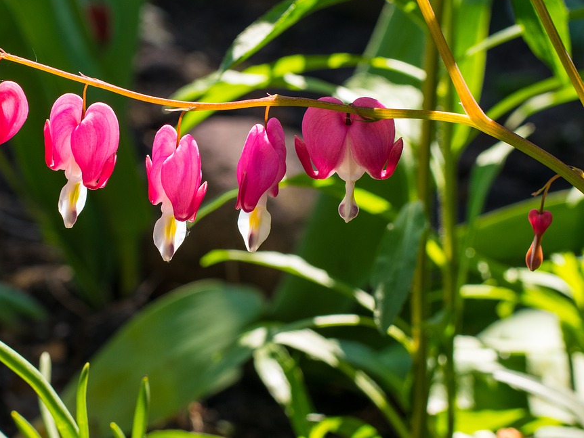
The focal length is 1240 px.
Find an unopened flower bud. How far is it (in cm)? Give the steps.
Location: (537, 233)
Opposite edges: (532, 271), (543, 211)
Span in the image = sqrt((543 - 532)^2 + (271 - 211)^2) = 61 px
Actual span ≈ 1.5 cm
Distance from the camera = focal length * actual span / span in the image = 1240 * 1.5 / 61 = 30.5 cm
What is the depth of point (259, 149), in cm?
29.3
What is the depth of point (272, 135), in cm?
29.8
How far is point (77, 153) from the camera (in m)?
0.299
